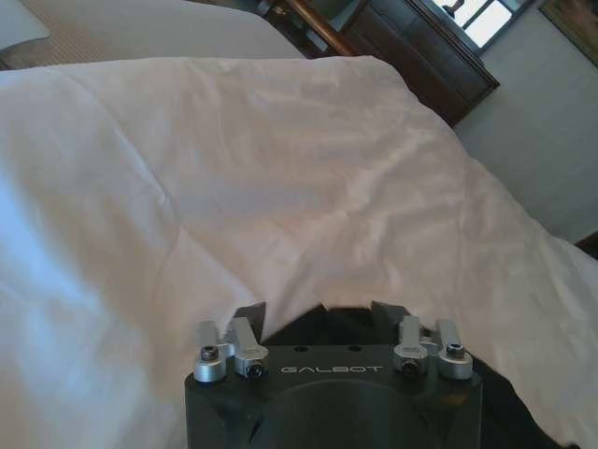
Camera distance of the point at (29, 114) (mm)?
225 millimeters.

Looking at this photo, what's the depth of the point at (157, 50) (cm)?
78.4 centimeters.

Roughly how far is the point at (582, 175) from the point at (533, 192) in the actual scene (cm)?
35.7 centimeters.

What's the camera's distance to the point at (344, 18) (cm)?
286.0 centimeters.

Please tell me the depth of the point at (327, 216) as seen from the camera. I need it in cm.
42.8 centimeters.

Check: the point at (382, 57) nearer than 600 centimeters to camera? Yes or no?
Yes.

